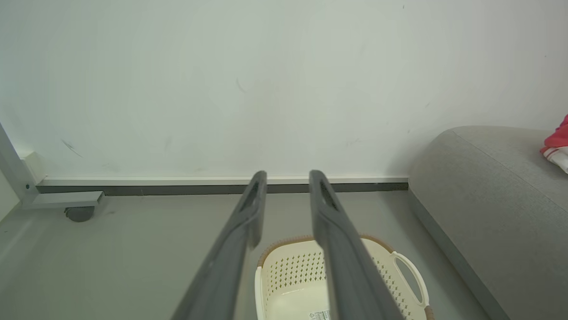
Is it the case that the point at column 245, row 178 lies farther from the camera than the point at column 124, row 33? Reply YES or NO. YES
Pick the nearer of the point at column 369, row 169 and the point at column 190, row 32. The point at column 190, row 32
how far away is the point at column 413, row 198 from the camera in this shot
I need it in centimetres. 71.6 cm
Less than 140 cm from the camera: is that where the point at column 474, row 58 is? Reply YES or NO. YES
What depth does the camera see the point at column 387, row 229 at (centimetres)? 72.5 cm
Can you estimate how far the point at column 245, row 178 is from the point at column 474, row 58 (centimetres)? 77.2 cm
